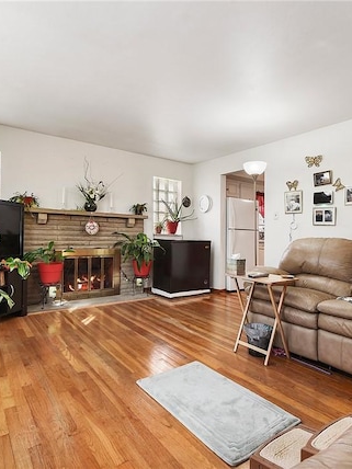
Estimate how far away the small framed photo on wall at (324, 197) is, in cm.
374.7
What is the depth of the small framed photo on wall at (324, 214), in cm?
372.7
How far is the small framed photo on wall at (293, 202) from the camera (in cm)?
407.8
